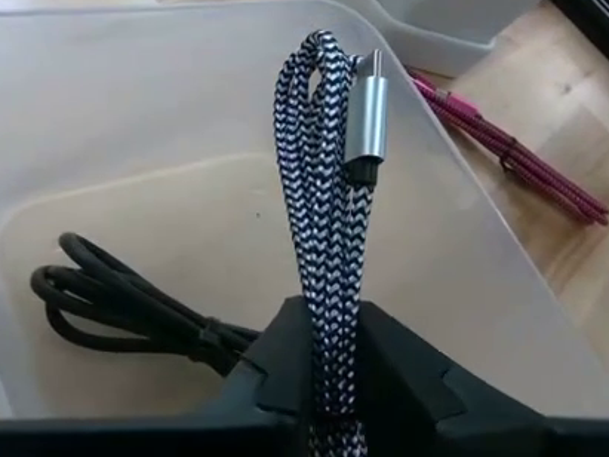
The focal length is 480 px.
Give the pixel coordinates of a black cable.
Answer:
(119,306)

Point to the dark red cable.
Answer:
(511, 149)

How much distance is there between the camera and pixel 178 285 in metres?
0.164

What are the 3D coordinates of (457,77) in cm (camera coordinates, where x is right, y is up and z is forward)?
(9.1, 9.0, 28.9)

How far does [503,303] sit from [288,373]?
177 mm

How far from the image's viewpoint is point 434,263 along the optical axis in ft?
0.704

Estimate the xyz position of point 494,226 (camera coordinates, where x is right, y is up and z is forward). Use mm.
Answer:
(95, 1, 242)

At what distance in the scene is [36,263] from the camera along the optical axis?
0.491 ft

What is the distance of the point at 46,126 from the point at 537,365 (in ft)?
0.729

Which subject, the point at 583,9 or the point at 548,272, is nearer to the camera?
the point at 548,272

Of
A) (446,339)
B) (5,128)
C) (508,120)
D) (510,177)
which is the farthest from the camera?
(508,120)

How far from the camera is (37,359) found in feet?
0.451

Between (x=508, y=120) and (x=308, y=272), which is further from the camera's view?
(x=508, y=120)

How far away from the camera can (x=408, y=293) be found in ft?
0.661

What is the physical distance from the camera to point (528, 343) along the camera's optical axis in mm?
215

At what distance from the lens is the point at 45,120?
0.173m

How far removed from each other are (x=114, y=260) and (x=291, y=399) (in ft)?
0.369

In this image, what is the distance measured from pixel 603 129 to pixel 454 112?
0.150m

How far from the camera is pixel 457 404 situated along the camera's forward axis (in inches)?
2.45

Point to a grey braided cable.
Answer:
[319,226]
